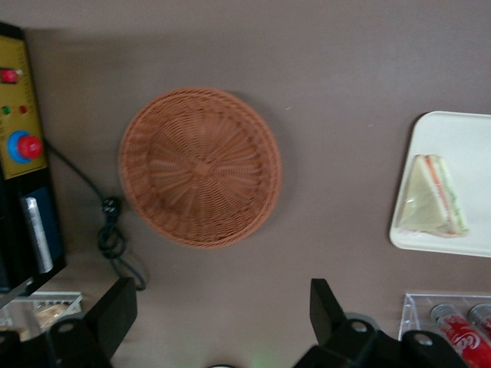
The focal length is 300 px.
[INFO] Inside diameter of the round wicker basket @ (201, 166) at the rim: 10.8 inches
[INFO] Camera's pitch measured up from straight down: 17°
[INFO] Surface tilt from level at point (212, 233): 54°
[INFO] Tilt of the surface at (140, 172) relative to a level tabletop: 53°
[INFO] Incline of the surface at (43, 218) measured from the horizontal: 69°
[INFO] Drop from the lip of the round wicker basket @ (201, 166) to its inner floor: 1.8 inches
